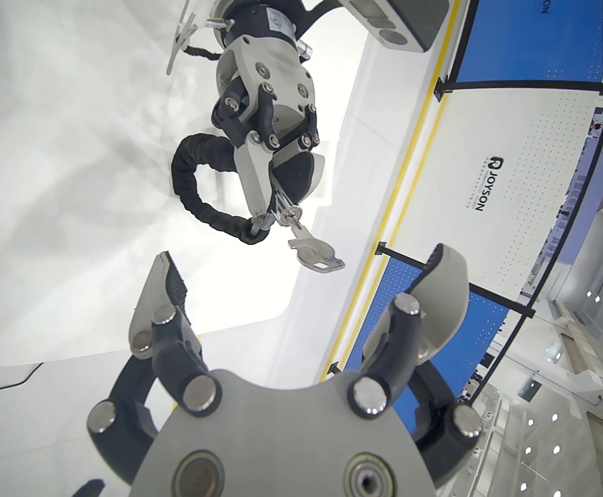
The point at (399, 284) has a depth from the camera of 218.4cm.
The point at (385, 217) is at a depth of 204.7cm.
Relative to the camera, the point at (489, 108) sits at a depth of 156.4cm.
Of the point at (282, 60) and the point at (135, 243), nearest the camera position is the point at (282, 60).
